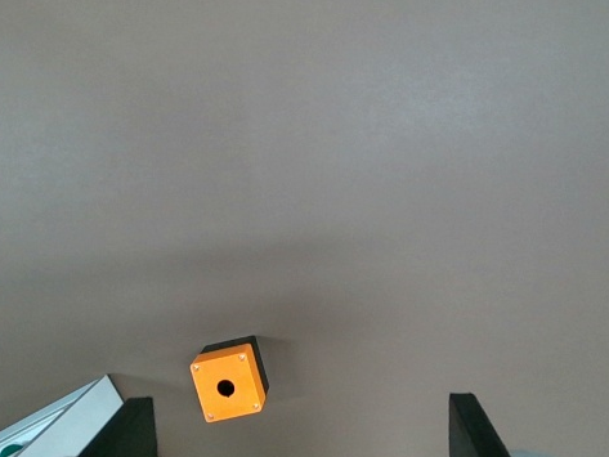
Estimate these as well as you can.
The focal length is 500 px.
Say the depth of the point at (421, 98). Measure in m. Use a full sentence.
The camera is separated from the point at (421, 98) by 0.603 m.
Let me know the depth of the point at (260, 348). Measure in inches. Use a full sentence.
The distance from the camera to the point at (260, 348) is 26.4 in.
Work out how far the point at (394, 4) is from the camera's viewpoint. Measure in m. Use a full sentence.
Seen from the camera, the point at (394, 4) lies at a depth of 0.591 m.
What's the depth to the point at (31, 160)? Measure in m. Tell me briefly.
The point at (31, 160) is at a depth of 0.665 m.
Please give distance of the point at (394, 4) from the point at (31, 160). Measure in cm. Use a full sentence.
In the real scene, the point at (394, 4) and the point at (31, 160) are separated by 50.3 cm, point to point.
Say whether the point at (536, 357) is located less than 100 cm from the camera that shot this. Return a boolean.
True
